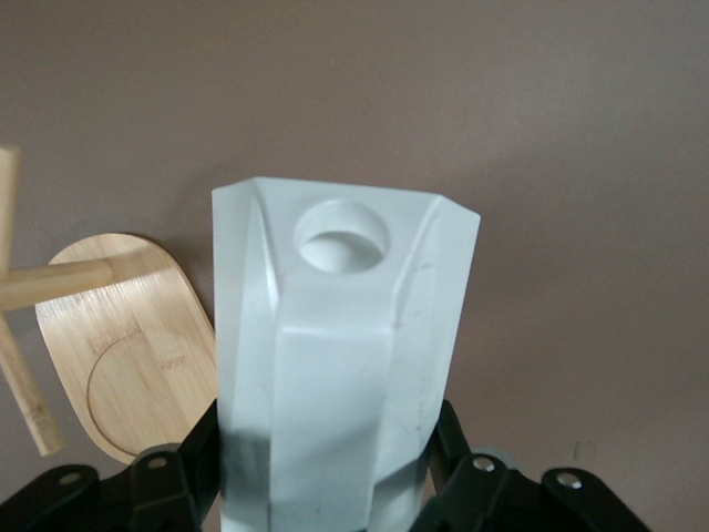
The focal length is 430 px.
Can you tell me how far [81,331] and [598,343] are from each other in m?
0.493

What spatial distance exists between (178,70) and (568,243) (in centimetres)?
39.8

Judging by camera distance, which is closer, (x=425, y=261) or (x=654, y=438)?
(x=425, y=261)

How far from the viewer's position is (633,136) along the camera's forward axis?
0.423 metres

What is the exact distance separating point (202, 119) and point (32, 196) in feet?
0.520

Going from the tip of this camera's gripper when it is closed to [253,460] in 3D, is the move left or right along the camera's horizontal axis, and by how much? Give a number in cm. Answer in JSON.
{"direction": "left", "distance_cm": 1.7}

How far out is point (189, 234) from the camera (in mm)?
383

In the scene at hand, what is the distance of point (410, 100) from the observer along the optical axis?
15.55 inches

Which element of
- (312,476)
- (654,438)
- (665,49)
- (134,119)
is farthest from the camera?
(654,438)

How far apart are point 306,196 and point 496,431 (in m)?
0.403

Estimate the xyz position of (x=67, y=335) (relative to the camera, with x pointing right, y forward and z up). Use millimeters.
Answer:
(-252, 368, -56)

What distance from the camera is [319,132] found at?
0.388 metres

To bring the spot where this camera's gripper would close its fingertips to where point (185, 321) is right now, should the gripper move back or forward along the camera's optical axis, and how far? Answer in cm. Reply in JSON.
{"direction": "forward", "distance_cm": 21.4}

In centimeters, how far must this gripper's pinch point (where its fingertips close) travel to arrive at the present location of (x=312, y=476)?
5.7

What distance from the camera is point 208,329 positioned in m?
0.382

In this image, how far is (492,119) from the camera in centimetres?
40.5

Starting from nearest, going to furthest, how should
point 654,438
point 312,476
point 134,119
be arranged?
point 312,476
point 134,119
point 654,438

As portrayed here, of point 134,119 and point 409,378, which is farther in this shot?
point 134,119

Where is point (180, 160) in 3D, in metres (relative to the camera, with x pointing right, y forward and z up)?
(-0.157, 0.376, 0.097)

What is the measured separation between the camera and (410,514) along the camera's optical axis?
5.08 inches

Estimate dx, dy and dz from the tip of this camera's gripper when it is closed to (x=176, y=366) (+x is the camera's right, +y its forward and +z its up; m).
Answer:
(-0.152, 0.218, -0.023)

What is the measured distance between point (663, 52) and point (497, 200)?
0.220 metres

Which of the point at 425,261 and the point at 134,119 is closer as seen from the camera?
the point at 425,261

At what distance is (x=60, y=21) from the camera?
35.5 centimetres

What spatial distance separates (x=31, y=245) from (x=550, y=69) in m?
0.498

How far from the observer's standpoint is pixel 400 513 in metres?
0.125

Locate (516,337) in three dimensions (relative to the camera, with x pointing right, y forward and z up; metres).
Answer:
(0.159, 0.428, -0.067)
